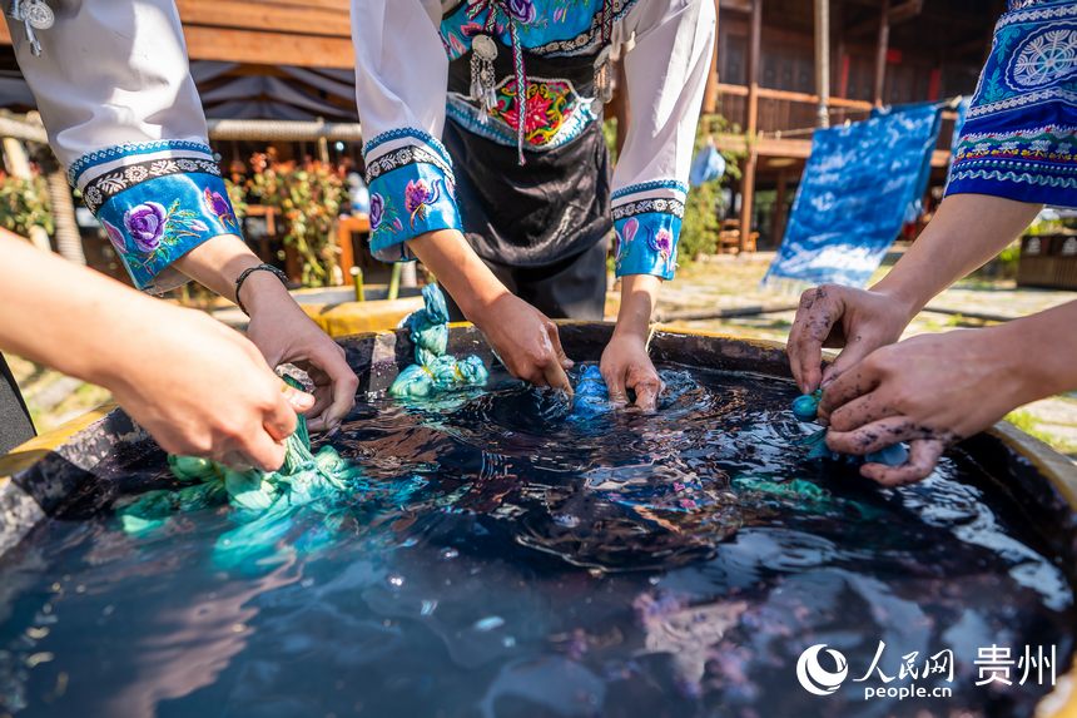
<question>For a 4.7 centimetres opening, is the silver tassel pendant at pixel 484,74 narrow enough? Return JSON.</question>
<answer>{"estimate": true}</answer>
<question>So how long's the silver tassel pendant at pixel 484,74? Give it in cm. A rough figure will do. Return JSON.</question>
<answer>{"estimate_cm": 13}</answer>
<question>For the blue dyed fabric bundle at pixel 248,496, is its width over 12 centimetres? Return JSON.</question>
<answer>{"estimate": true}</answer>
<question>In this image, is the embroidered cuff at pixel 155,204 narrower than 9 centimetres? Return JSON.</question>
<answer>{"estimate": false}</answer>
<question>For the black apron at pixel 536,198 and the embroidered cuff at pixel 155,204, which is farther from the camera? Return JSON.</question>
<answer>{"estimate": "black apron"}</answer>
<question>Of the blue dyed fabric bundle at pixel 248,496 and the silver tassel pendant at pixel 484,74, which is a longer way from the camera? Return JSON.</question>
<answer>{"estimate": "silver tassel pendant"}</answer>
